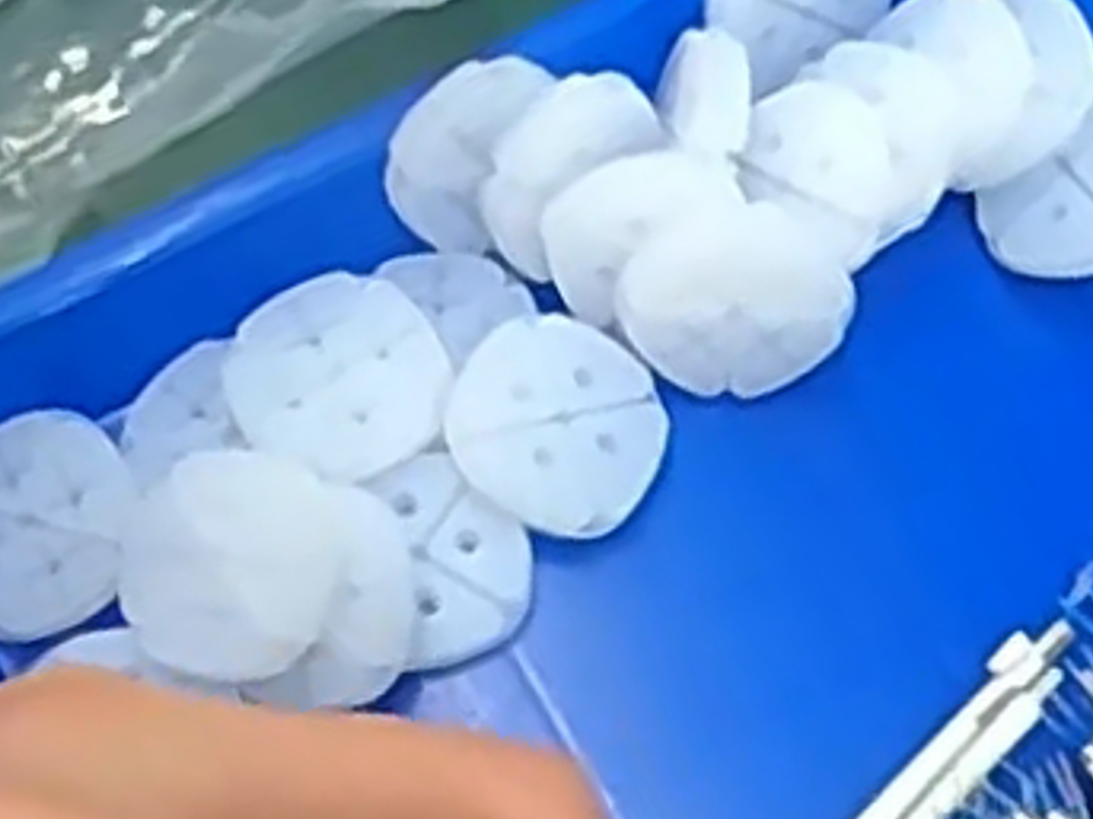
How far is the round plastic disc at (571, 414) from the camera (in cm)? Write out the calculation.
Endpoints: (468, 355), (650, 492)
Physical size: about 3.8 cm
Size in the image = sqrt((650 - 468)^2 + (492 - 355)^2) = 228 px
Focal length: about 1870 px
Distance from the camera = focal length * physical size / size in the image = 1870 * 3.8 / 228 = 31.2 cm
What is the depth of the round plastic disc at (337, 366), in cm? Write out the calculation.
Endpoints: (222, 376), (453, 376)
Physical size: about 3.9 cm
Size in the image = 453 - 222 = 231 px
Distance from the camera = focal length * physical size / size in the image = 1870 * 3.9 / 231 = 31.6 cm
